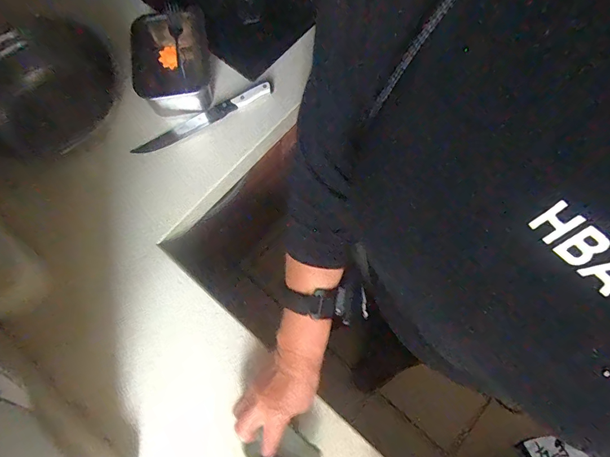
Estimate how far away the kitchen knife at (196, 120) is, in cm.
59.4
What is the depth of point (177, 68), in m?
0.555
